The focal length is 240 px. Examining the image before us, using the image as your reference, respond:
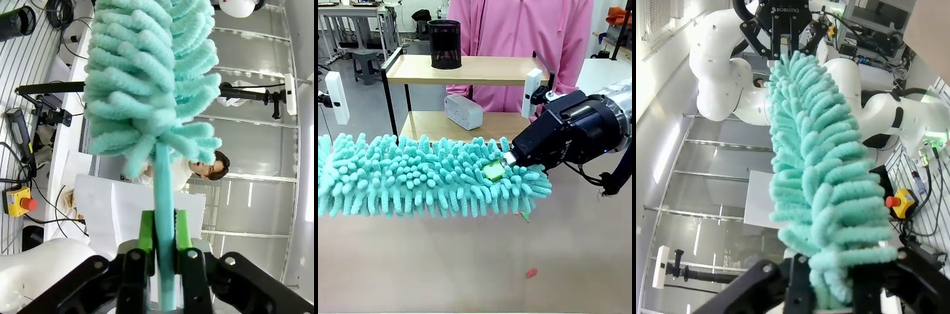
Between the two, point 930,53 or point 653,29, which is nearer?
point 930,53

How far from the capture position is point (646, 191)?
249.7 centimetres

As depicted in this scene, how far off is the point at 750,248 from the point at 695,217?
816mm

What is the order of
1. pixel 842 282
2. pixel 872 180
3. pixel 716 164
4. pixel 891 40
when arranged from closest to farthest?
pixel 842 282 → pixel 872 180 → pixel 891 40 → pixel 716 164

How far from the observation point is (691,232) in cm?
272.5

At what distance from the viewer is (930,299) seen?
70mm

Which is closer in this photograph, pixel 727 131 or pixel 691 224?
pixel 691 224

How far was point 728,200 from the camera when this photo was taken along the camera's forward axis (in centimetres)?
306.7

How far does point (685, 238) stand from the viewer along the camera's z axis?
8.725 ft

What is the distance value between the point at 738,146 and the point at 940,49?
3180mm

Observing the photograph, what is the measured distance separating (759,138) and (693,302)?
2481 millimetres

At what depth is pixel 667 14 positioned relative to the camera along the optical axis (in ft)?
8.099

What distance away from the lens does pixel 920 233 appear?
0.545 metres

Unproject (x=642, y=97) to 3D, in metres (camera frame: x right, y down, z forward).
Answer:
(-1.737, -0.693, 2.314)

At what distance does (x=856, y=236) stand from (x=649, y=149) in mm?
3099

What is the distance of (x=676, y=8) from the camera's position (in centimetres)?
264.0

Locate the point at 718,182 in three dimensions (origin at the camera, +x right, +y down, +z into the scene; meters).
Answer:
(-1.037, 0.353, 3.165)

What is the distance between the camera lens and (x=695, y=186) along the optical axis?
3.072 m

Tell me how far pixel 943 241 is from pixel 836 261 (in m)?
0.524

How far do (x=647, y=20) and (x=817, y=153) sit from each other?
3.087 metres

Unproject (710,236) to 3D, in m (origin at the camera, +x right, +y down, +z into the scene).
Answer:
(-1.047, 0.994, 2.761)

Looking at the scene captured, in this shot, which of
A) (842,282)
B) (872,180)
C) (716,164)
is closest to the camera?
(842,282)

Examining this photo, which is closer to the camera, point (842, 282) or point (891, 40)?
point (842, 282)
